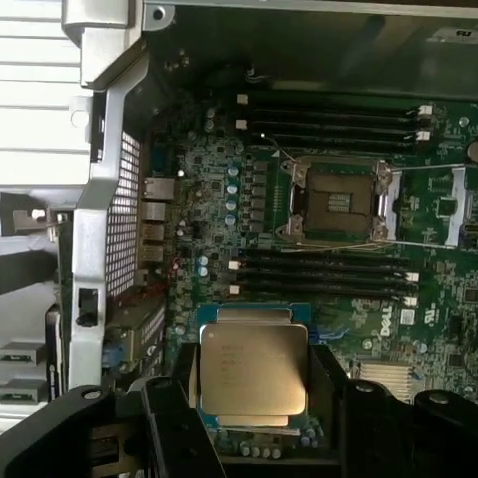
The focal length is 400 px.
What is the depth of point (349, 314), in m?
0.346
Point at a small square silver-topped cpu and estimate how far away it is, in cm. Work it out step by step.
Location: (253, 364)
Edges: (254, 323), (254, 415)
Size in pixels = 415 - 323 = 92 px
True size ~ 3.3 cm
Depth = focal length * true size / size in pixels = 400 * 3.3 / 92 = 14.3 cm
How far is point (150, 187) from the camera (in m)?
0.316
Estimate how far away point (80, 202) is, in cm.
19.7
